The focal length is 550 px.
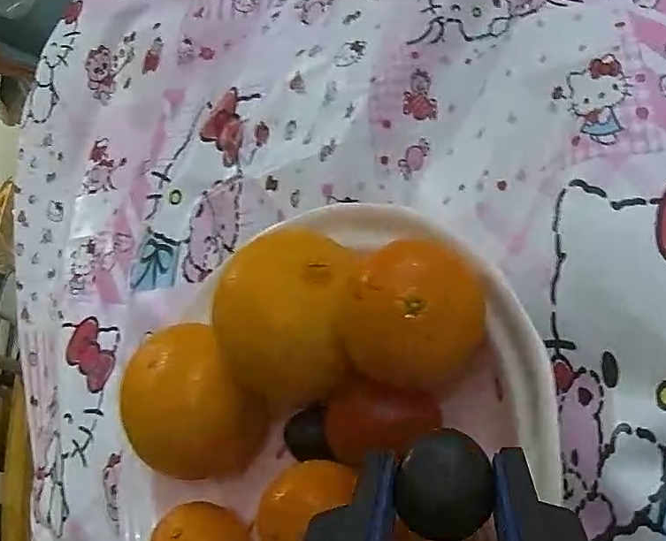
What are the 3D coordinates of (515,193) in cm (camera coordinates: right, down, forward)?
(5.9, -2.6, 17.3)

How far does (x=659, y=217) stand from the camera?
0.435 feet

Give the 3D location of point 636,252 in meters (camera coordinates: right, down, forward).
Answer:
(0.082, -0.006, 0.133)

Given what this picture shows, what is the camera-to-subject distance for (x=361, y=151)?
0.729 feet

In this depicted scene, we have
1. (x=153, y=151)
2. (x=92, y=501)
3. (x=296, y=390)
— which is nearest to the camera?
(x=296, y=390)

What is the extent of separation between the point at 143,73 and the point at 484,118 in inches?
12.54

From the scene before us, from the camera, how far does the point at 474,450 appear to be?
0.11 meters

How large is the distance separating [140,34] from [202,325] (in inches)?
12.89

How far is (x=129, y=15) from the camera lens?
0.42 meters

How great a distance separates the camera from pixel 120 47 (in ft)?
1.41

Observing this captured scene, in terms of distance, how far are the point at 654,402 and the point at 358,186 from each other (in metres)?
0.14

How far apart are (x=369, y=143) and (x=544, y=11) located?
0.09 m

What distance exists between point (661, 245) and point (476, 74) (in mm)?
111

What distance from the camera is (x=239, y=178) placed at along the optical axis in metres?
0.28

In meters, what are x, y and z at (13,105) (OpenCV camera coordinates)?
(-0.512, -0.265, 0.726)

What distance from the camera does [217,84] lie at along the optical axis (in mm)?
353

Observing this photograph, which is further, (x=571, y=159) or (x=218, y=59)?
(x=218, y=59)

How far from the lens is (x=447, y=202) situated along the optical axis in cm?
19.5

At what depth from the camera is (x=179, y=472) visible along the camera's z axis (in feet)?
0.67

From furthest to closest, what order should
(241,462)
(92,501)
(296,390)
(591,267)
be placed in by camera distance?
(92,501) → (241,462) → (296,390) → (591,267)

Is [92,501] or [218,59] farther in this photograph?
[218,59]
